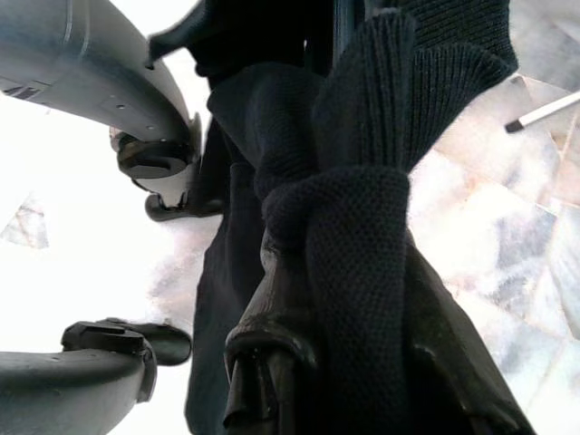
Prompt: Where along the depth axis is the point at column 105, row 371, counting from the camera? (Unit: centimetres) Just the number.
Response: 30.8

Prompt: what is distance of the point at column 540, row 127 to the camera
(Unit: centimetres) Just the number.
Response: 91.8

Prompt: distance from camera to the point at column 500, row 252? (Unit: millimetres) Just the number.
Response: 826

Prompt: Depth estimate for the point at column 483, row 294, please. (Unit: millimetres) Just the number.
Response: 800

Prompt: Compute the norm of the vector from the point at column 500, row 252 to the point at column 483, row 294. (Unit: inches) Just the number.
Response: 4.2

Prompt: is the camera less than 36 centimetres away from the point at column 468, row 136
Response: no

